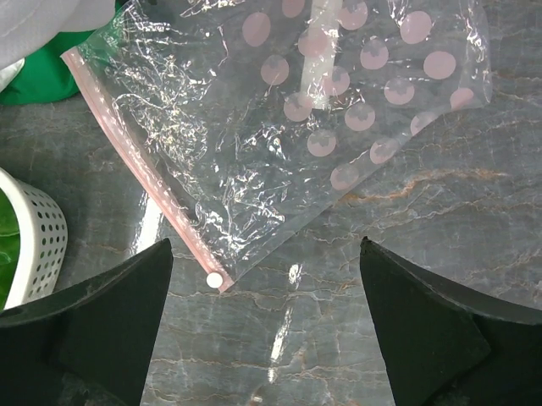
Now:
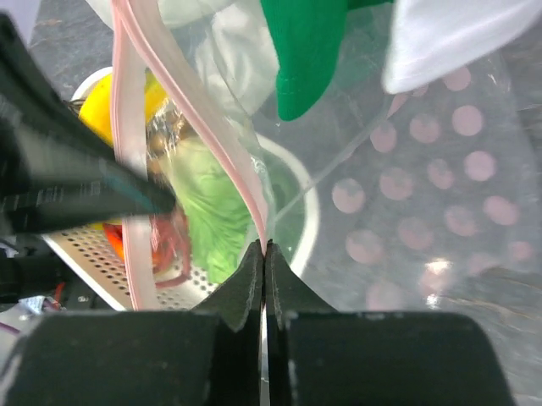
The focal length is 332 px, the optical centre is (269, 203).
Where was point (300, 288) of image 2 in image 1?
on the gripper
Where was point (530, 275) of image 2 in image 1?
[272, 259]
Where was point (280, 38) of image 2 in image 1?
moved
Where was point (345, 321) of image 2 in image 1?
on the gripper
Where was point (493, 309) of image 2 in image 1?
[247, 296]
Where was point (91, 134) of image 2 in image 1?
moved
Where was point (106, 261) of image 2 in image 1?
out of view
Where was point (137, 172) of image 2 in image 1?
moved
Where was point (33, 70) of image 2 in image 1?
moved
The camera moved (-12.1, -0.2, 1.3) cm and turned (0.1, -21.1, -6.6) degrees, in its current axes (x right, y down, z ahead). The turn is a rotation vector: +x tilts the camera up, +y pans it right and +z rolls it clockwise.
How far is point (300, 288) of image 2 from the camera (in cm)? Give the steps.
Same point in image 1: it moves with the camera, so can't triangulate
Estimated depth ≈ 9.3 cm
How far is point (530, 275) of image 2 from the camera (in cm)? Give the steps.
Same point in image 1: (272, 259)
Lens distortion: small
Without the rotation = (272, 259) rotated by (-0.1, 21.1, 6.6) degrees = (393, 271)
Disparity in x = 393 - 530 = -137 px
Pixels from centre = 393 - 269 = 124 px
Depth = (focal length · move right - pixels from centre · move ahead) / disparity = (332 · (-12.1) - 124 · 1.3) / (-137) = (-4017.2 - 161.2) / (-137) = -4178.4 / (-137) = 30.5 cm
